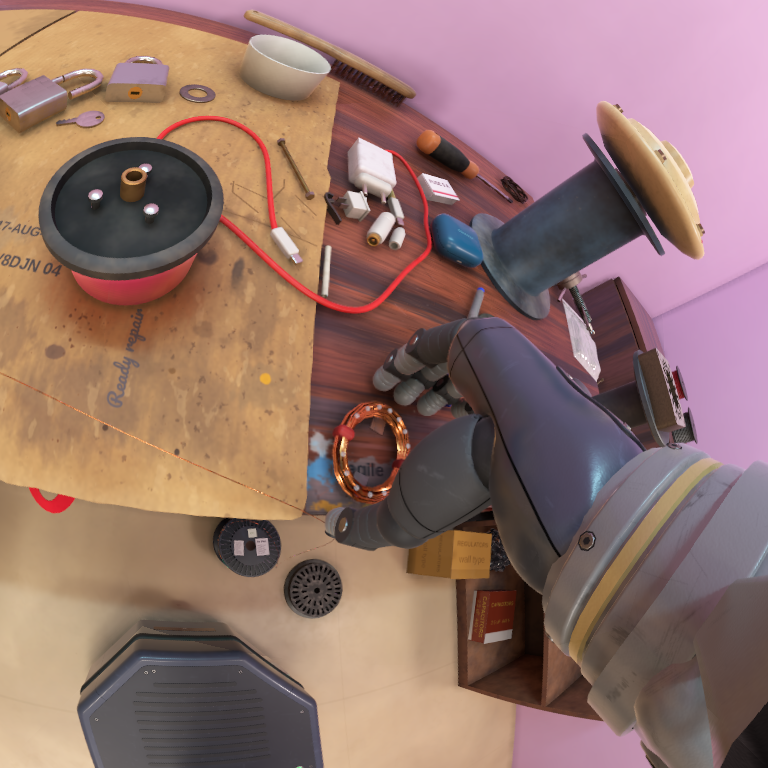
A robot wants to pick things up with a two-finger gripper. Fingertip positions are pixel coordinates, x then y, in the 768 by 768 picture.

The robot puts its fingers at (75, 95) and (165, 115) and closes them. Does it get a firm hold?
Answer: No

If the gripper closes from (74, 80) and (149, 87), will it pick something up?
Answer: No

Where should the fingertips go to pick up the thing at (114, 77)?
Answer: [[97, 86], [176, 89]]

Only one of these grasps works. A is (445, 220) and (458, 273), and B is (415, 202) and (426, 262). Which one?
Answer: A

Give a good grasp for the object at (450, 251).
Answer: [[424, 232], [479, 267]]

